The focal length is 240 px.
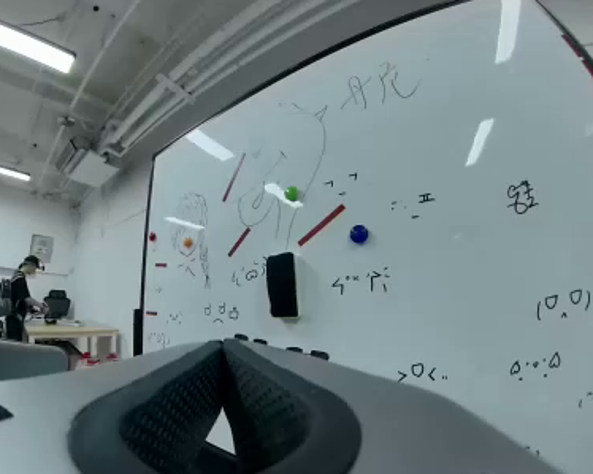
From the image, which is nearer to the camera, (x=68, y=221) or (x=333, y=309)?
(x=333, y=309)

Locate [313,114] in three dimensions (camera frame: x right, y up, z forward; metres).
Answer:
(0.045, 0.257, 0.486)

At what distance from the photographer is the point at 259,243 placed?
491 mm

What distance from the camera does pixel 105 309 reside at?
8.112 ft

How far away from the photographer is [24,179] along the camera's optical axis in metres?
2.453

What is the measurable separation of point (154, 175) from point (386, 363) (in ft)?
2.787

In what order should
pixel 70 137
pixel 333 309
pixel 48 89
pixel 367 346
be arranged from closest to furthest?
pixel 367 346 < pixel 333 309 < pixel 48 89 < pixel 70 137

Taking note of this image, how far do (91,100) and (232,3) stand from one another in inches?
79.35

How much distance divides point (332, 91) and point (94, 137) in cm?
333.6

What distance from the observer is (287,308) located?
0.423 m

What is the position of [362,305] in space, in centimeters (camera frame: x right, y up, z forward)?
(10.6, -10.7, 38.7)

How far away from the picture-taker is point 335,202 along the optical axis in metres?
0.436

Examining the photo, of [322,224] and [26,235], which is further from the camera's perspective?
[26,235]

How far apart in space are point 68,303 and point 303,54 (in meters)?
5.247

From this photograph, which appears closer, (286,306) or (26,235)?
(286,306)

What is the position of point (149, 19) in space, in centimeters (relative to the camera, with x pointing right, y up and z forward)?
(-120.2, 204.5, 142.8)

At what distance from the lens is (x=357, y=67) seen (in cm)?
45.5

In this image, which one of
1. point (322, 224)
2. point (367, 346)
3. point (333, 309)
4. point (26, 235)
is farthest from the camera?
point (26, 235)

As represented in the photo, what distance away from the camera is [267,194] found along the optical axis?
50.3 centimetres

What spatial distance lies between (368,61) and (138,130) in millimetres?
2336

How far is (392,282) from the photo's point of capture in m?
0.374

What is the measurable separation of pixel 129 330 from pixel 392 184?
2856mm

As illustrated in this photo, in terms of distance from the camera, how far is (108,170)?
2530 mm
